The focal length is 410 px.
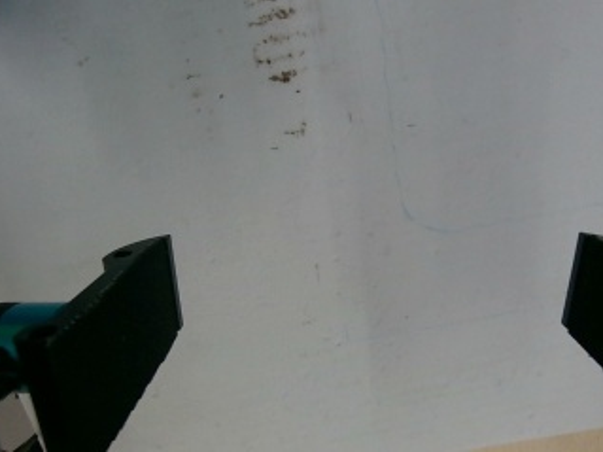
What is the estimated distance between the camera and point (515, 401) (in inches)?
12.53

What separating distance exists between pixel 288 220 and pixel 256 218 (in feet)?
0.070

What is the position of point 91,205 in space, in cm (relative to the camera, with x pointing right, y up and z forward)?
(-13.6, 1.4, 27.6)

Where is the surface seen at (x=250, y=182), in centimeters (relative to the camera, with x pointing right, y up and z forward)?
(-3.3, 2.8, 27.0)

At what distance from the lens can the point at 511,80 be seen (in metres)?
0.247

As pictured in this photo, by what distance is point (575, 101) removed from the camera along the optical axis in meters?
0.250

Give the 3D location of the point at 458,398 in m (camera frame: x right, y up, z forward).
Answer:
(0.124, -0.136, 0.317)

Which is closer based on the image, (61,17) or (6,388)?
(6,388)

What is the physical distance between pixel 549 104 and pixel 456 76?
6.4 centimetres

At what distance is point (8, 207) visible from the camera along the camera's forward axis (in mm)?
278

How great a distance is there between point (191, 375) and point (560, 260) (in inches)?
11.15

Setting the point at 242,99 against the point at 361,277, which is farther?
the point at 361,277

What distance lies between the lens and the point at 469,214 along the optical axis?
27.3 cm

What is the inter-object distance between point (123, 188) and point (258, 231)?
0.297ft

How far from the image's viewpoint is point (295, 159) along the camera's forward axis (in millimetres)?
265

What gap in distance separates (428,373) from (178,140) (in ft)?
0.808

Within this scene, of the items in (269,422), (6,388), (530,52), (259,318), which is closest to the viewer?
(6,388)

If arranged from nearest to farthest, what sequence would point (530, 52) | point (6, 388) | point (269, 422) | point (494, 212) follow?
point (6, 388) < point (530, 52) < point (494, 212) < point (269, 422)

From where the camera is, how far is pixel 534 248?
0.918 ft

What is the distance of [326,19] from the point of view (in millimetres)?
240

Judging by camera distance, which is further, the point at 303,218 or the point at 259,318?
the point at 259,318

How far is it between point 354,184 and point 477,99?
3.69 inches

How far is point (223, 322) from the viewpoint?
0.300 m
